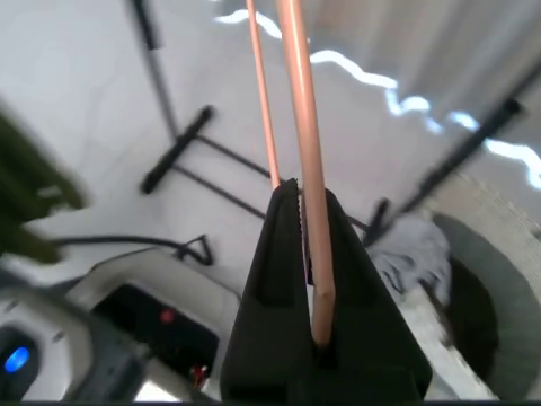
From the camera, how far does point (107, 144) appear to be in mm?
1298

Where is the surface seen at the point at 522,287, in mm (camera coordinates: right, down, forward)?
(607, 203, 871)

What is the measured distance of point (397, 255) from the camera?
27.21 inches

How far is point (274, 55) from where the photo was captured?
150.3 cm

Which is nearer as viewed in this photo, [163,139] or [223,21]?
[163,139]

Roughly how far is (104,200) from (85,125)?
319 millimetres

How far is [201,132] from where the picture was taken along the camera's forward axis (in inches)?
52.99

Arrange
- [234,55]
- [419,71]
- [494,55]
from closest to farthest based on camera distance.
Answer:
[494,55]
[419,71]
[234,55]

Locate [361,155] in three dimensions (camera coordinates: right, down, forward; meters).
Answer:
(0.336, -0.177, 1.356)

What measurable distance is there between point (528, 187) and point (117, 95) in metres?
1.584

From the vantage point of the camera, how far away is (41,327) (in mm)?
361

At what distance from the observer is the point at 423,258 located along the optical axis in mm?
642

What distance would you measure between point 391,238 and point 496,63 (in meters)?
0.786

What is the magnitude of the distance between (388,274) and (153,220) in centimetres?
78.2

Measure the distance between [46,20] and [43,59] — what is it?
0.207 metres

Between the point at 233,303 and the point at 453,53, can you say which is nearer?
the point at 233,303

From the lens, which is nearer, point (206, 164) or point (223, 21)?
point (206, 164)

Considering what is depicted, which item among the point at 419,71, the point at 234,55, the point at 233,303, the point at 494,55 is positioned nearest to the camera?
the point at 233,303

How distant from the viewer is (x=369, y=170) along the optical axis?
1332 mm

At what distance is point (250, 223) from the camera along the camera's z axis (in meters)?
1.217

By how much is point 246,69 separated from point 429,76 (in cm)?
69.6

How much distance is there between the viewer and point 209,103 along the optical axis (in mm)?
1401

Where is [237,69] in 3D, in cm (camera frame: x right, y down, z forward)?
(-13.5, -53.8, 146.9)
